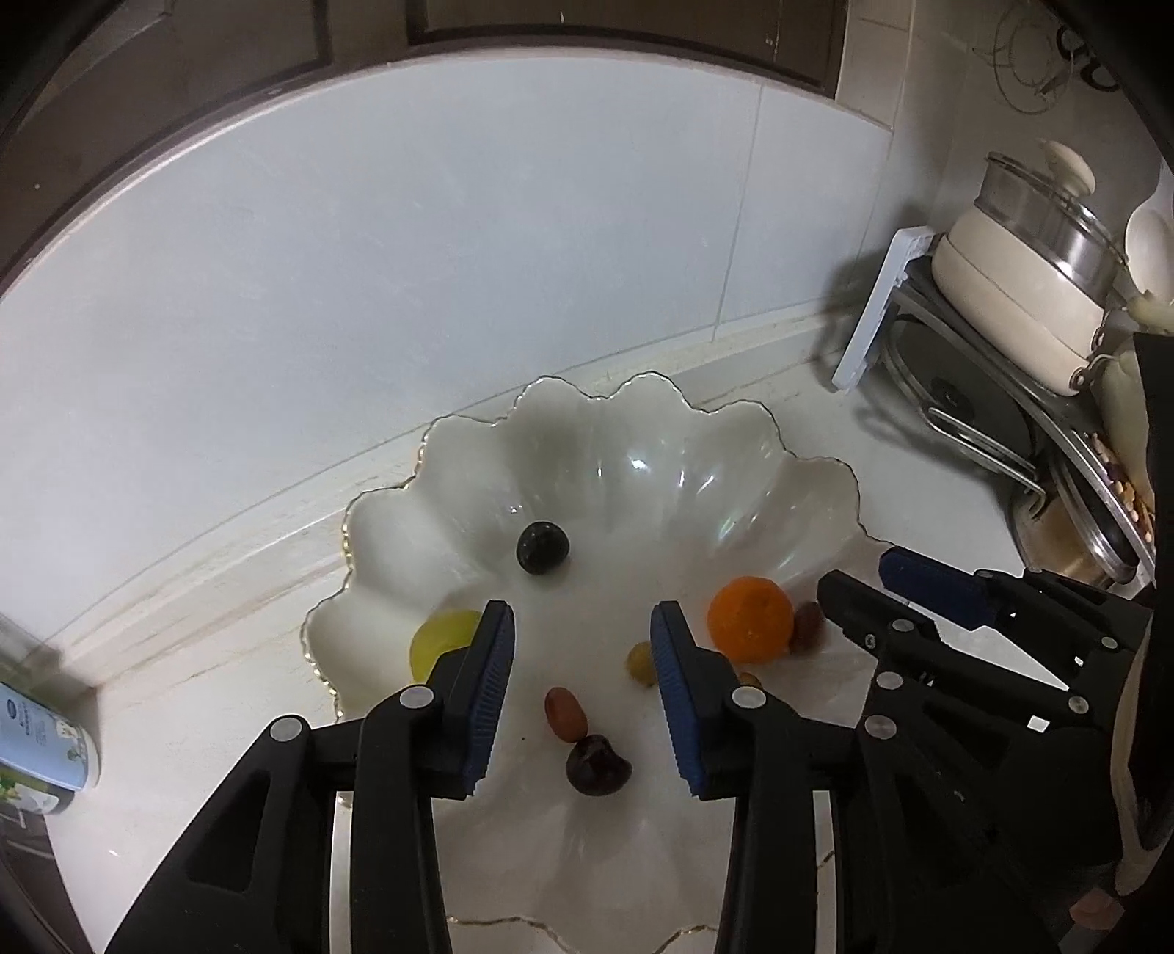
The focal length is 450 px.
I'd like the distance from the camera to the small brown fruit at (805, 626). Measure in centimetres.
21 centimetres

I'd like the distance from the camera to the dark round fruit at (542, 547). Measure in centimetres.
24 centimetres

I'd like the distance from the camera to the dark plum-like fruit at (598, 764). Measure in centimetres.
17 centimetres

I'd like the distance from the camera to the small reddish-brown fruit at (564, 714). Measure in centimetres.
19 centimetres

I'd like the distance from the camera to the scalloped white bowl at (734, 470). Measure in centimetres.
25 centimetres

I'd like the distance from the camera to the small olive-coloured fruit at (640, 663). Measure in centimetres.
21 centimetres

